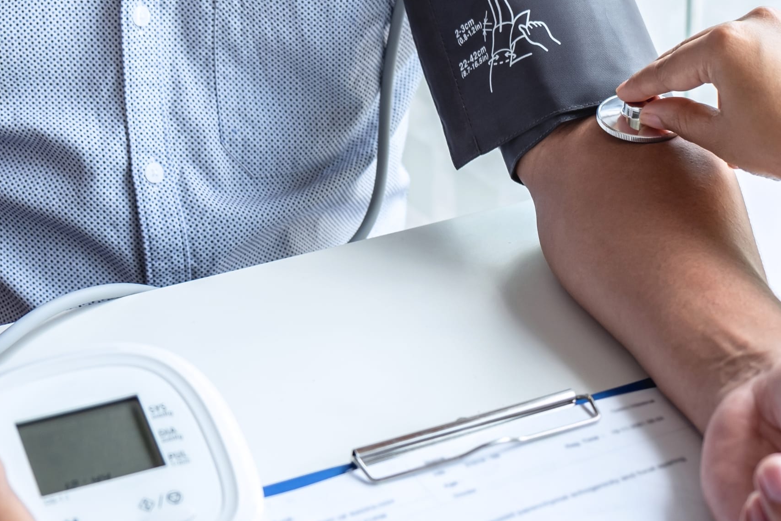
- depth of the metal clipboard clip at (473, 429): 64cm
- the metal clipboard clip at (473, 429) max extent: 11cm
- sensor-to-digital blood pressure monitor at (113, 463) distance: 59cm
- nearer of the gray blood pressure cuff at (519, 19) and the lcd display screen at (88, 445): the lcd display screen
- the stethoscope chest piece at (628, 122) length: 4cm
